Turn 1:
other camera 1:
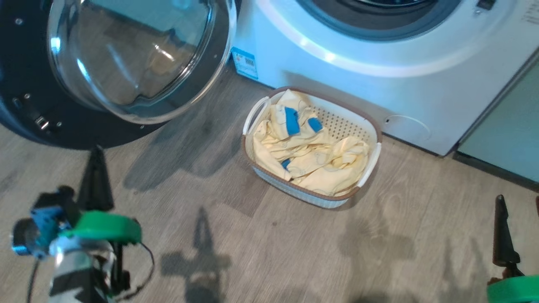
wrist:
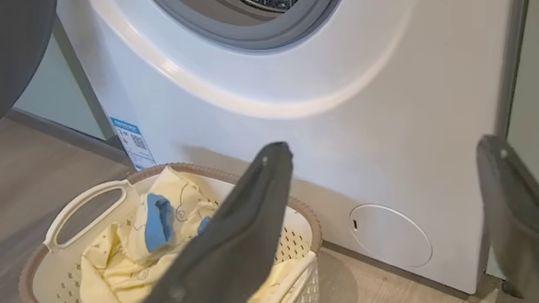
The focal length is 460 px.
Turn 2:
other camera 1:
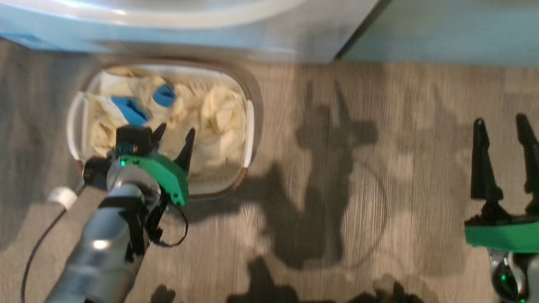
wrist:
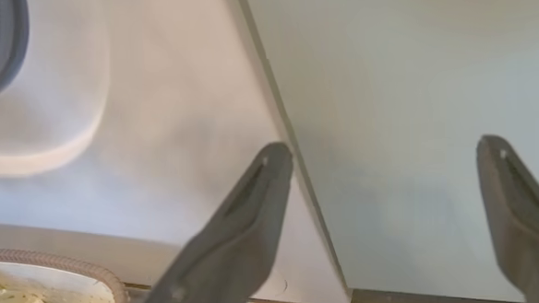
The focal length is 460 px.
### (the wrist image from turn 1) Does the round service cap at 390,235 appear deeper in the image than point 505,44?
yes

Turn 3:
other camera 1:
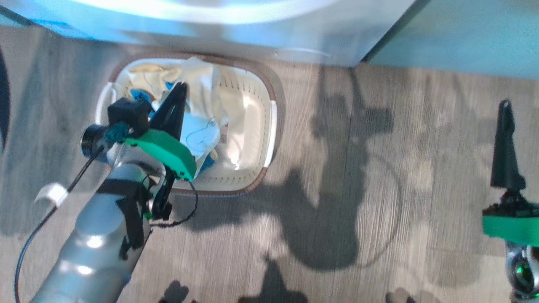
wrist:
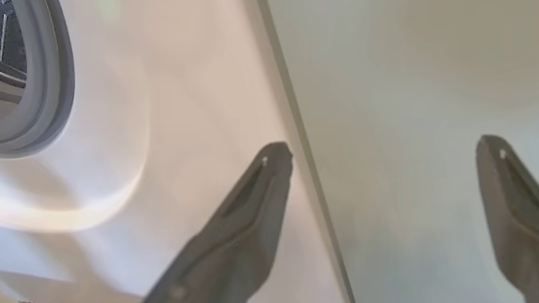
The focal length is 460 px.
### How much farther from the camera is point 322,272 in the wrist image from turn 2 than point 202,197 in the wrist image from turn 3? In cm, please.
11

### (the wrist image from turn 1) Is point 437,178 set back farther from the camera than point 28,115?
no

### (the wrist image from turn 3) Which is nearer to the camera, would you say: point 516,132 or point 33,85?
point 516,132

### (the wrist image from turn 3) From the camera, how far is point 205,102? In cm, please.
27

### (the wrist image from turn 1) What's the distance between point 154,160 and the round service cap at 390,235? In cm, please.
42

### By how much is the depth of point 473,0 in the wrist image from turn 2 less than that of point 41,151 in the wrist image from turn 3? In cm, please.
23

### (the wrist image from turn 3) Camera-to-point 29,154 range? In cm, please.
43

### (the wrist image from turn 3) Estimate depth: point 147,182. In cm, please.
35

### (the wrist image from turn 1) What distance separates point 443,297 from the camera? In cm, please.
58

